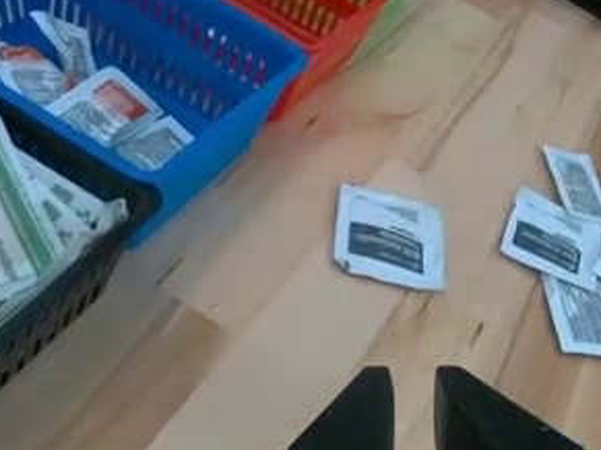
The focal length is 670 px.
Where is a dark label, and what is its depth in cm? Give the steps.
Location: (381, 244)
Endpoints: (349, 235), (422, 257)
Span in pixels = √((422 − 349)² + (257 − 235)²) = 76 px
Actual span ≈ 3.6 cm
Distance from the camera = focal length × actual span ÷ span in pixels = 670 × 3.6 ÷ 76 = 31.7 cm
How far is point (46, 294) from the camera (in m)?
0.185
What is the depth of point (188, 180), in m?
0.254
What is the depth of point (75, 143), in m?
0.213
